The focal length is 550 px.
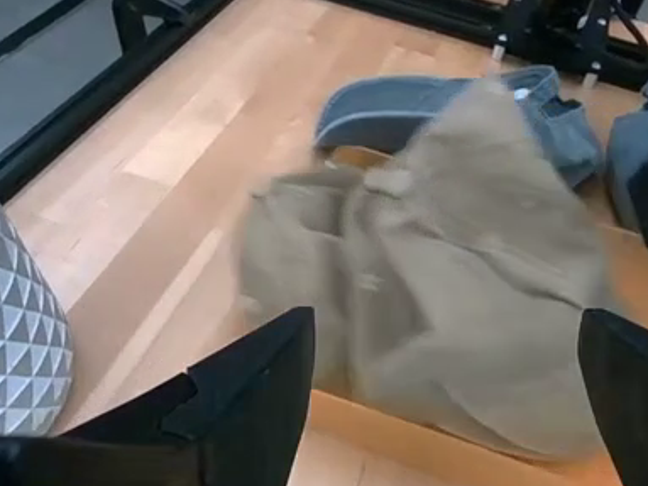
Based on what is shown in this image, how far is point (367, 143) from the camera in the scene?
438 mm

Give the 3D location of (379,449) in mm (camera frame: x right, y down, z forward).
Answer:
(34, 122, 324)

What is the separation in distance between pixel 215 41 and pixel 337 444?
441 mm

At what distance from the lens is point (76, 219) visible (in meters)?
0.425

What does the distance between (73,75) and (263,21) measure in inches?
59.44

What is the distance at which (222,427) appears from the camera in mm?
64

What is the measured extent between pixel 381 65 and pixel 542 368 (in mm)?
416

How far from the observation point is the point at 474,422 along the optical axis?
10.73 inches

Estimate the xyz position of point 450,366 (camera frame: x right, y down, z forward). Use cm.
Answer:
(6.2, 6.0, 26.2)

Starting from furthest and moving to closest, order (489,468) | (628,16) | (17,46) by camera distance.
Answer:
(17,46) → (628,16) → (489,468)

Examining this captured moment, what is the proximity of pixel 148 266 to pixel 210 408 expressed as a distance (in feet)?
1.156

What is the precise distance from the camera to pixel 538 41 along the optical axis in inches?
23.38

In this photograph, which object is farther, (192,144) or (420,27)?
(420,27)

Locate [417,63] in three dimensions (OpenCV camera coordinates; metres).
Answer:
(0.103, -0.198, 0.594)

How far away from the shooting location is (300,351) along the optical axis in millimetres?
94

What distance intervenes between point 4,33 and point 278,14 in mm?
1790

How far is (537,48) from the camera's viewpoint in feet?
1.946

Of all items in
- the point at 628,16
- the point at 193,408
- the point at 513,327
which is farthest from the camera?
the point at 628,16

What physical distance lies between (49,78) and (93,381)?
71.63 inches

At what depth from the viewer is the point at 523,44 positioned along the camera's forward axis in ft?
1.955

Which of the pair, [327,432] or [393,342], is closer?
[393,342]

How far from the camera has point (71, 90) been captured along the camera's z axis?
184.7 cm

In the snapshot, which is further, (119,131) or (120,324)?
(119,131)
